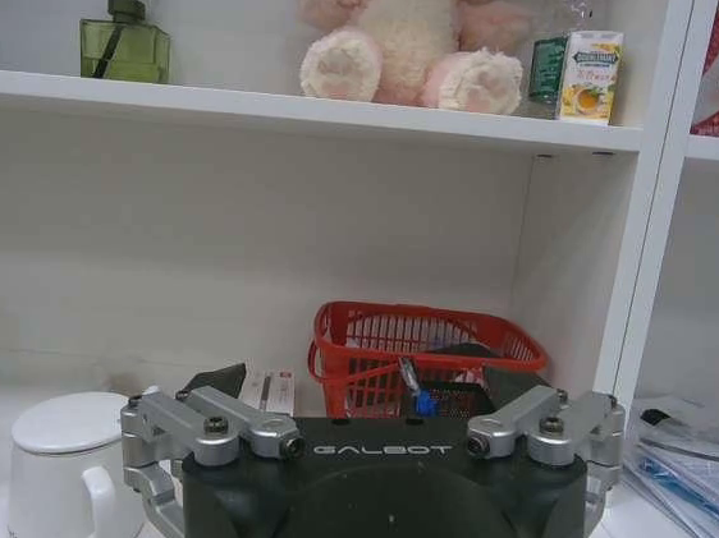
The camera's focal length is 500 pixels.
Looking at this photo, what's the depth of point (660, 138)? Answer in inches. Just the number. 15.7
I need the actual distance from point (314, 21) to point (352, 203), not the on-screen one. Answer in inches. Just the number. 8.6
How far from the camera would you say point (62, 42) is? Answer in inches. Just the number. 22.8
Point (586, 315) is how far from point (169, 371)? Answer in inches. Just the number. 19.8
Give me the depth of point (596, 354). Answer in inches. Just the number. 17.5
